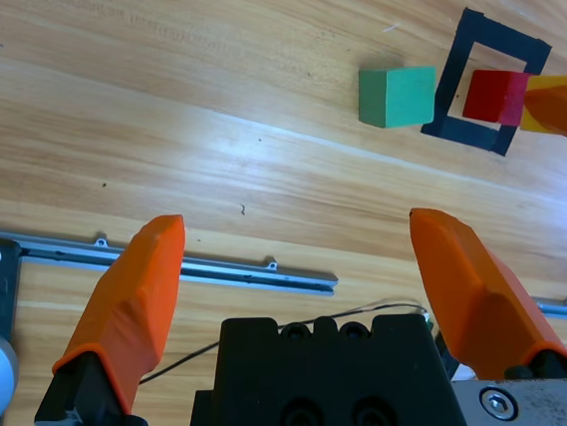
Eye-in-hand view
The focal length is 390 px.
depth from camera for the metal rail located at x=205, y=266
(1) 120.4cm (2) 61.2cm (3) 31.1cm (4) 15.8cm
(3)
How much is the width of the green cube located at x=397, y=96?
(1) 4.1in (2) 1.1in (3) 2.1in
(3)
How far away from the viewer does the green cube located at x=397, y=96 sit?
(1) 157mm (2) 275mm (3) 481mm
(2)
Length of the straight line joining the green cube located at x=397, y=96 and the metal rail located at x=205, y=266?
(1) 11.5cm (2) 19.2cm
(2)
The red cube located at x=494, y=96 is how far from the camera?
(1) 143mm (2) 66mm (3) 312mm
(3)
